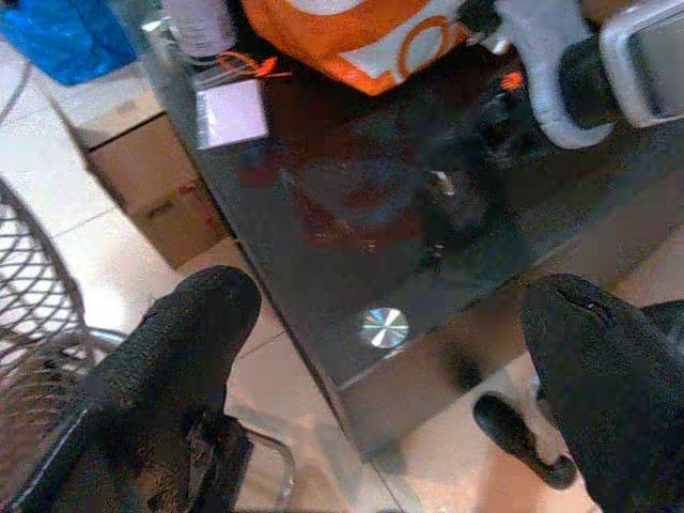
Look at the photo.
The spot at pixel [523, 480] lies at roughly 71 centimetres from the camera.
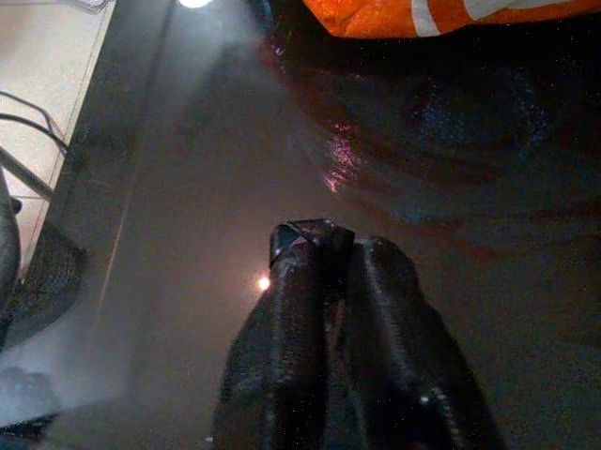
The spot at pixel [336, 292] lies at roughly 10 centimetres from the camera.
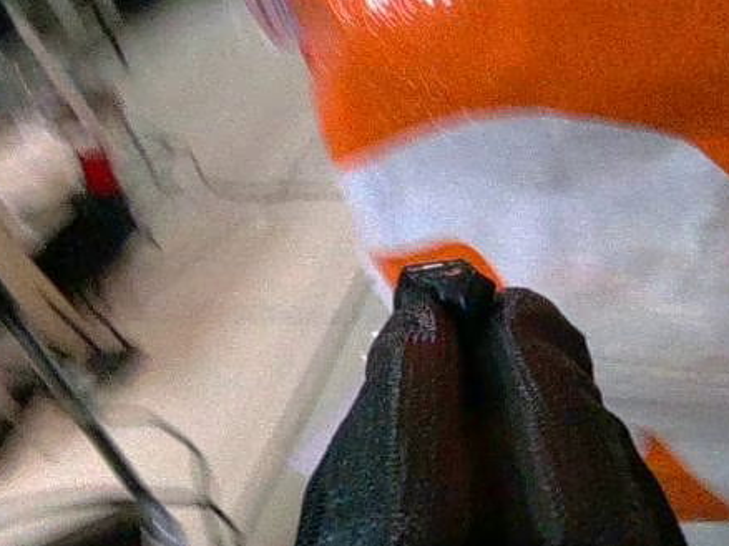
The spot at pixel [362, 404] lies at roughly 7 centimetres from the camera.
